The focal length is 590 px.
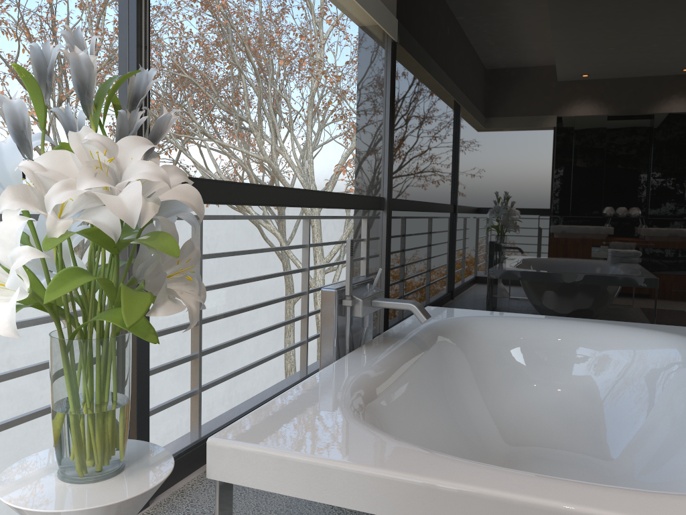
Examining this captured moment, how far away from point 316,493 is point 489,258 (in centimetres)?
314

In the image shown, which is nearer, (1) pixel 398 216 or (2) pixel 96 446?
(2) pixel 96 446

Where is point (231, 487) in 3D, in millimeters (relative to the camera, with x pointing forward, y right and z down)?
(1293, -243, 514)

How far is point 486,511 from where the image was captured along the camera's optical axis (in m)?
1.01

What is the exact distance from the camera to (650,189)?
145 inches

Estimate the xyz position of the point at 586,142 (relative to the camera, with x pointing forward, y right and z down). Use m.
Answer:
(3.79, 1.55, -0.70)

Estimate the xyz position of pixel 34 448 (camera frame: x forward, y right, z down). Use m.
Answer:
(2.48, -1.29, 0.82)

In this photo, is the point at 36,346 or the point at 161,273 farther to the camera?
the point at 36,346

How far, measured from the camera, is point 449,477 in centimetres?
106

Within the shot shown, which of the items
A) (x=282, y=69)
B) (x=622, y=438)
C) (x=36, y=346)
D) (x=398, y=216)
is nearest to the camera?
(x=622, y=438)

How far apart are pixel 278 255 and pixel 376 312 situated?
1038 centimetres

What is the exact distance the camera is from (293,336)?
17448 millimetres

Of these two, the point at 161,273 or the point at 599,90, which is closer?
the point at 161,273

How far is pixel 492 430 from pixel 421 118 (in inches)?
94.9

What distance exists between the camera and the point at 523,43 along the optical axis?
3898 mm

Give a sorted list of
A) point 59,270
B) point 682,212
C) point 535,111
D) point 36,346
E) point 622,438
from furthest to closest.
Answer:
point 535,111, point 682,212, point 36,346, point 622,438, point 59,270

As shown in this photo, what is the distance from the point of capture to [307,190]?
9.89ft

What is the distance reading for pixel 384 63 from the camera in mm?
7774

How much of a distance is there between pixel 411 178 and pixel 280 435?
318 cm

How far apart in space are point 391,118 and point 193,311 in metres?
3.42

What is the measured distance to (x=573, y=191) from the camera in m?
3.84

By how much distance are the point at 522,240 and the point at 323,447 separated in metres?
3.09

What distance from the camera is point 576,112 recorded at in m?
3.80
